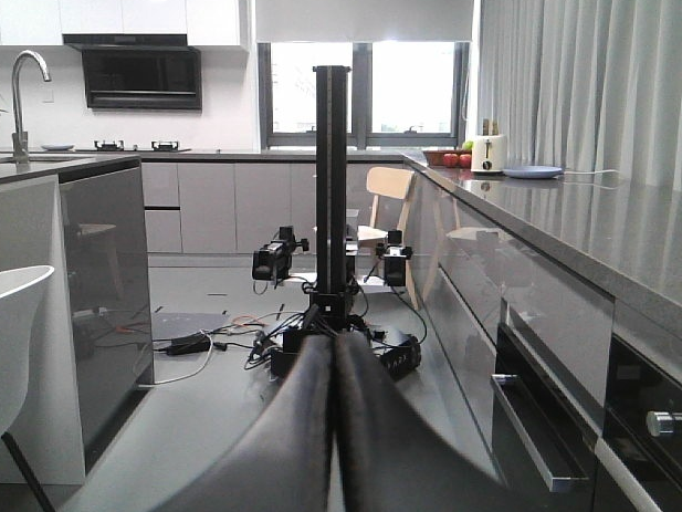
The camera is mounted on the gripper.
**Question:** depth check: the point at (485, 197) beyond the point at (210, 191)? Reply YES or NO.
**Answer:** NO.

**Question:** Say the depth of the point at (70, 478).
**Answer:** Approx. 5.5ft.

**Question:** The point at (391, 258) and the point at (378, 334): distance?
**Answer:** Approx. 1.5ft.

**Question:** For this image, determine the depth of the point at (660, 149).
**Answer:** Approx. 6.1ft.

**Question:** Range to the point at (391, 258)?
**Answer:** Approx. 7.0ft.

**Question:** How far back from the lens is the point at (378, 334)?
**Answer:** Approx. 8.0ft.

